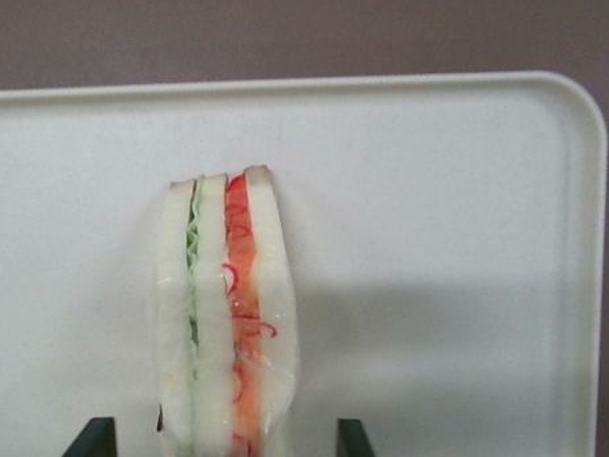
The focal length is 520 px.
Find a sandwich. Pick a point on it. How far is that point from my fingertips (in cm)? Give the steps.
Where the fingertips would meet: pixel (229, 437), depth ≈ 16.3 cm
Sandwich: pixel (227, 357), depth ≈ 17.5 cm
Ahead = object depth - fingertip depth = 17.5 - 16.3 = 1.2 cm
Right of the fingertips ≈ -0.2 cm
Down from the fingertips ≈ -2.3 cm
Straight-line distance = √(ahead² + right² + down²) = √(1.2² + (-0.2)² + (-2.3)²) = 2.6 cm
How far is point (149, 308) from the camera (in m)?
0.241
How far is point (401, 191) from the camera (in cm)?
24.0
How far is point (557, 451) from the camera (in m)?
0.257
